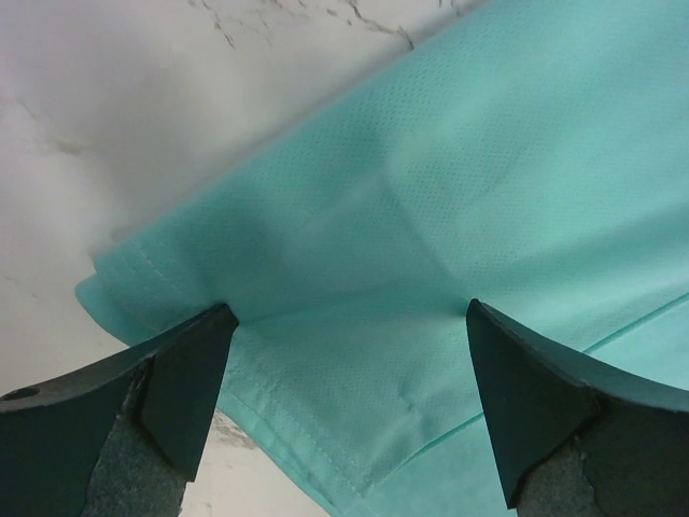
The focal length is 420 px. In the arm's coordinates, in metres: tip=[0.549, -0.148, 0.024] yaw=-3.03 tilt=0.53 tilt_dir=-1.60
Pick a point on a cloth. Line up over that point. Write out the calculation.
Cloth: pixel (506, 169)
Going straight down, the gripper lands at: (344, 302)
Error right in the picture ≈ 0.056 m
Error up in the picture ≈ 0.048 m
Picture right, in the arm's axes = (cos(yaw), sin(yaw)) = (cos(-3.03), sin(-3.03)) = (-0.994, -0.111)
Picture up, in the arm's axes = (-sin(yaw), cos(yaw)) = (0.111, -0.994)
Move = error right × picture right + error up × picture up = 0.056 × (-0.994, -0.111) + 0.048 × (0.111, -0.994) = (-0.050, -0.054) m
New position = tip + move = (0.549, -0.148) + (-0.050, -0.054) = (0.499, -0.202) m
Length of the move = √((-0.050)² + (-0.054)²) = 0.074 m
Already lined up (within 0.02 m)? 0.074 ≥ 0.02, so no
